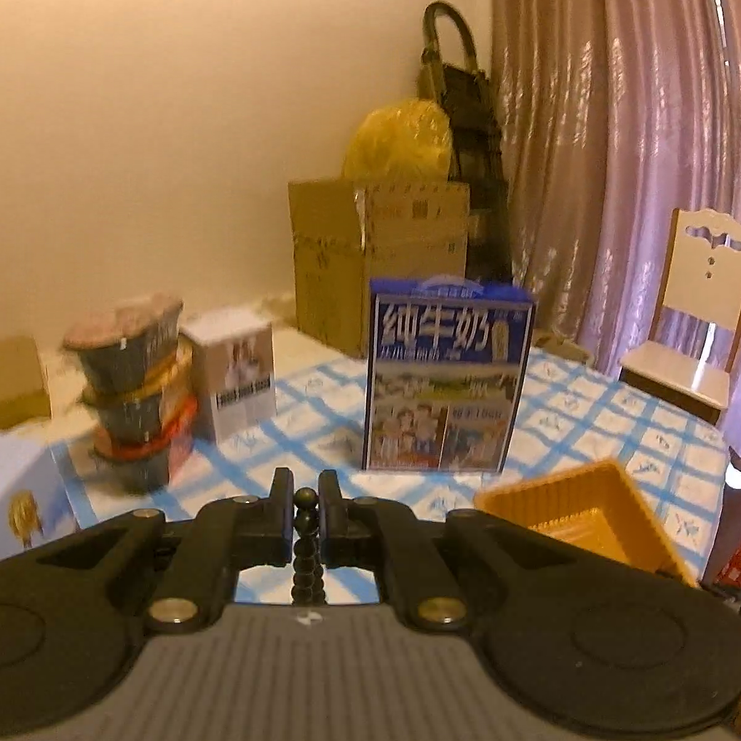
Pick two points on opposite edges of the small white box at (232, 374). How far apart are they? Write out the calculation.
True span: about 21.1 cm
Edge pixels: (223, 309), (240, 429)
Span in pixels = sqrt((240 - 223)^2 + (429 - 309)^2) = 121 px
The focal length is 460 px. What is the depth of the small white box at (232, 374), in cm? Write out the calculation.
Distance from the camera = focal length * true span / span in pixels = 460 * 21.1 / 121 = 80.2 cm
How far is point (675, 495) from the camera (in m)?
0.55
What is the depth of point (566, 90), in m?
1.41
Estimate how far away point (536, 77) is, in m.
1.50
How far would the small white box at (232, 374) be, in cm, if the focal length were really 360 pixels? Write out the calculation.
Distance from the camera = focal length * true span / span in pixels = 360 * 21.1 / 121 = 62.8 cm
